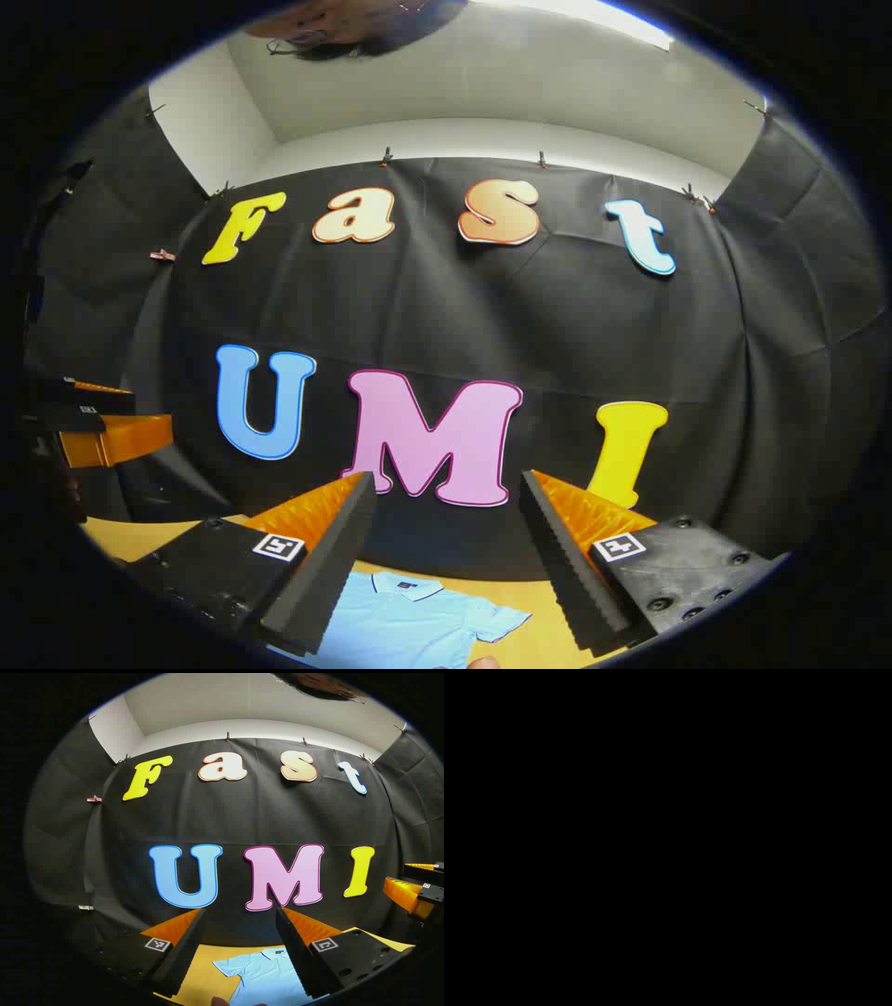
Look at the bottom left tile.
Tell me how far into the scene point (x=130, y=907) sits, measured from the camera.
The camera is separated from point (x=130, y=907) by 24.2 inches.
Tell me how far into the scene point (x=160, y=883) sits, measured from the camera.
The camera is separated from point (x=160, y=883) by 23.8 inches.
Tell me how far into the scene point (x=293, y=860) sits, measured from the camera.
The camera is separated from point (x=293, y=860) by 21.8 inches.
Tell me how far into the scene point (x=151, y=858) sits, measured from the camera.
The camera is separated from point (x=151, y=858) by 24.5 inches.
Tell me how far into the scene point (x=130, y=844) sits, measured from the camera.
The camera is separated from point (x=130, y=844) by 25.3 inches.
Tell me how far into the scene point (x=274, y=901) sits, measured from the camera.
The camera is separated from point (x=274, y=901) by 21.5 inches.
